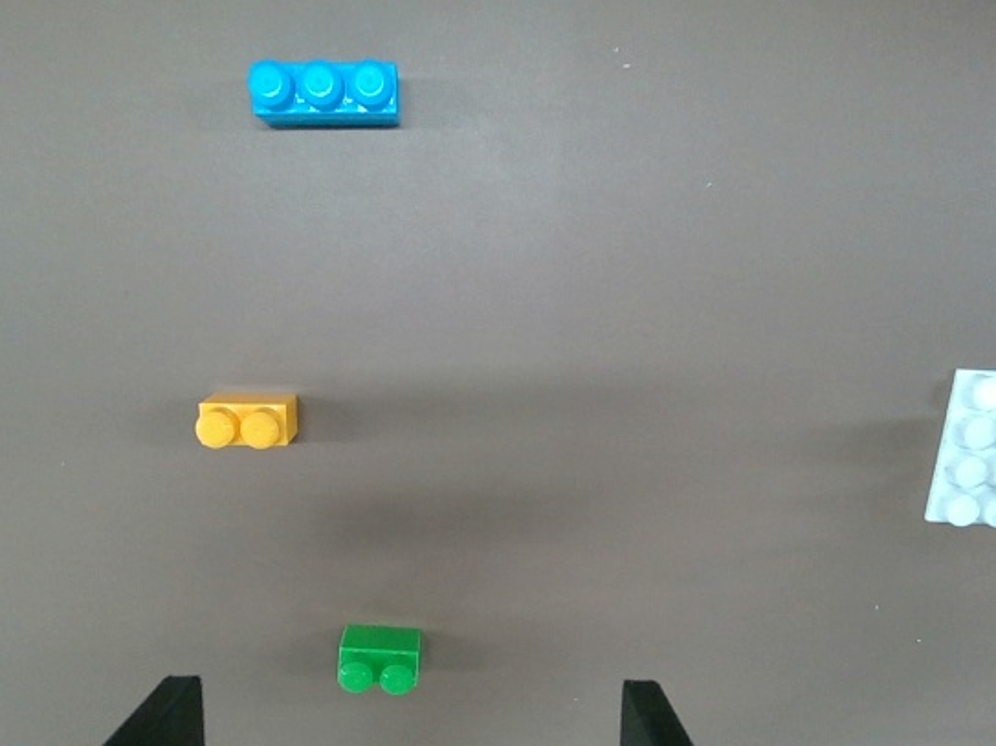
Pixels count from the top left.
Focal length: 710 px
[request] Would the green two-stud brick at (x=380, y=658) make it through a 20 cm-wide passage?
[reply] yep
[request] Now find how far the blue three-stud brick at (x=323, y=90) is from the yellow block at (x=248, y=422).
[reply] ~22.4 cm
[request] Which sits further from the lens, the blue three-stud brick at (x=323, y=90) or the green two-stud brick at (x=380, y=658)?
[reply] The more distant is the green two-stud brick.
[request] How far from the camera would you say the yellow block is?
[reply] The depth is 49.5 cm.
